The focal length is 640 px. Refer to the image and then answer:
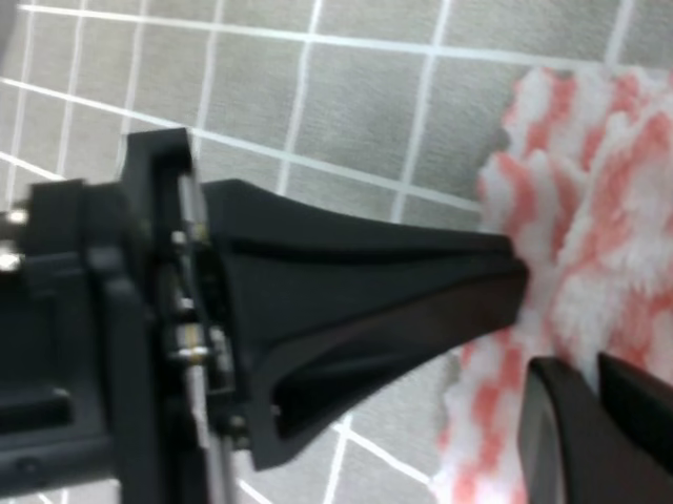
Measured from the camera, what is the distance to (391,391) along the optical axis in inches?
7.44

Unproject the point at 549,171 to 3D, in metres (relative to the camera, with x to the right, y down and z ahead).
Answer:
(0.054, -0.024, 0.156)

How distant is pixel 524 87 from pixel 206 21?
131mm

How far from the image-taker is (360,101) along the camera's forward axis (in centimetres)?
19.5

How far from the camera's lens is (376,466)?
19.3 cm

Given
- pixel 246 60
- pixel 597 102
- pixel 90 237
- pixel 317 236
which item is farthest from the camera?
pixel 246 60

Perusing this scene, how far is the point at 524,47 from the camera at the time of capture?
0.162 metres

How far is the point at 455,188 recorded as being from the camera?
0.572 ft

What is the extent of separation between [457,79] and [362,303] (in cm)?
8.2

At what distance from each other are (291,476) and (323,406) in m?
0.095

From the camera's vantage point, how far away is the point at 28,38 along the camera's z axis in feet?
1.079

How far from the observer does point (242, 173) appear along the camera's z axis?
23.0 centimetres

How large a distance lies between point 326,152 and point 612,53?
0.286ft

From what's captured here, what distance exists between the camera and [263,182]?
223mm

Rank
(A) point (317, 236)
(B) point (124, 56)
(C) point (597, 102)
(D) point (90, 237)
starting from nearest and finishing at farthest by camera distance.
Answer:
(D) point (90, 237)
(A) point (317, 236)
(C) point (597, 102)
(B) point (124, 56)

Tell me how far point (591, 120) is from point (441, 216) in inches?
1.78

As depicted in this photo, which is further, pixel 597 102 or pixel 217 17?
pixel 217 17

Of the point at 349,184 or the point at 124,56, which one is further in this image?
the point at 124,56

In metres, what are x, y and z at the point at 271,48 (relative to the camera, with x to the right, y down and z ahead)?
(-0.018, -0.076, 0.219)

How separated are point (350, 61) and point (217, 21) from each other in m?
0.068

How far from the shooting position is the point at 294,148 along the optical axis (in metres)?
0.213

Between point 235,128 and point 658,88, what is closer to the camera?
point 658,88

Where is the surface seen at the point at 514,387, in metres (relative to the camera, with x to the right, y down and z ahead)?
(0.046, 0.029, 0.157)
